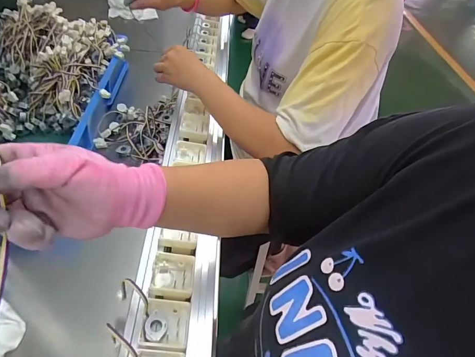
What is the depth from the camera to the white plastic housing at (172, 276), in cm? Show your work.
Edge pixels: (175, 253), (169, 299)
True size across the line of sight ≈ 6.0 cm
Apparent size = √((175 - 169)² + (299 - 253)²) = 46 px
Focal length ≈ 340 px
Distance = focal length · true size / apparent size = 340 · 6.0 / 46 = 44.3 cm
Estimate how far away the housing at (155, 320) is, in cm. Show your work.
Edge pixels: (124, 279), (183, 351)
True size across the line of sight ≈ 10.4 cm
Apparent size = √((183 - 124)² + (351 - 279)²) = 93 px
Distance = focal length · true size / apparent size = 340 · 10.4 / 93 = 38.0 cm
